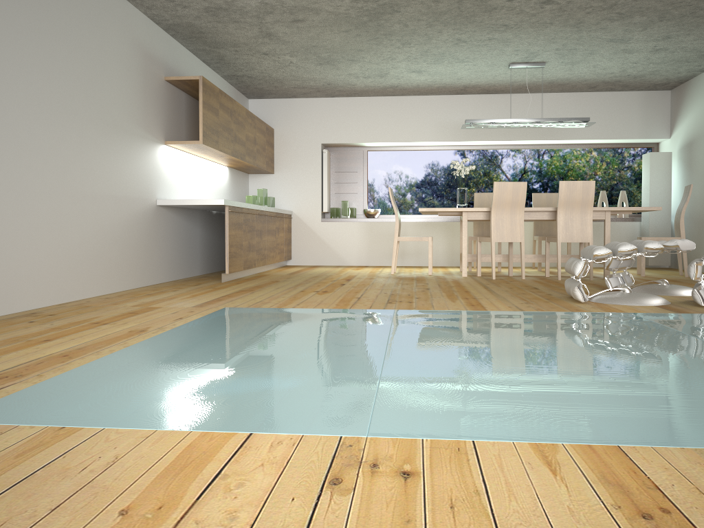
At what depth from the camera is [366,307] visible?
3.98m

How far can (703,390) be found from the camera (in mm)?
1900

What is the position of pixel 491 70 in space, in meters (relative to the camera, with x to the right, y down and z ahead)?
(1.69, -2.12, 7.38)

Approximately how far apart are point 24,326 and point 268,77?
5.23m

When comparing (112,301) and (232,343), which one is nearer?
(232,343)

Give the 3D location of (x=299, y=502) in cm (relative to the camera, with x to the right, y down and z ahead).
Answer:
(-10, 47, 112)

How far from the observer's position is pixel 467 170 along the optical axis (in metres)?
7.15

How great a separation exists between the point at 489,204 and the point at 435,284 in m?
2.74

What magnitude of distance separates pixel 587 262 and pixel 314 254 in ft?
17.2

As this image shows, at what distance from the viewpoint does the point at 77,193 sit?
4.40 metres

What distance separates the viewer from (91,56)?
15.0 feet

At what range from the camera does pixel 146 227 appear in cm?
553

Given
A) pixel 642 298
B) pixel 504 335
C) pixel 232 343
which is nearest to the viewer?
pixel 232 343

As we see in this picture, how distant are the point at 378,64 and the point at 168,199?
298 centimetres

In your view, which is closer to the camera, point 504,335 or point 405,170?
point 504,335

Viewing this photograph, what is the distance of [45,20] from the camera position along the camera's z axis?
4.01 m

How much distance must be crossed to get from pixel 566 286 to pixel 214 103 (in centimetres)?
390

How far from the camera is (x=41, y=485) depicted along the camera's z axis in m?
1.19

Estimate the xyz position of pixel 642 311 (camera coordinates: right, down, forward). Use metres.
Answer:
(1.82, 0.41, 3.82)

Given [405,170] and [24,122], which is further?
[405,170]

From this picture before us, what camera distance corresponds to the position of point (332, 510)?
108cm

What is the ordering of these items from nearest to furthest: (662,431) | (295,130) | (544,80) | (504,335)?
(662,431) < (504,335) < (544,80) < (295,130)

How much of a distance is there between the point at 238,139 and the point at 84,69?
273cm
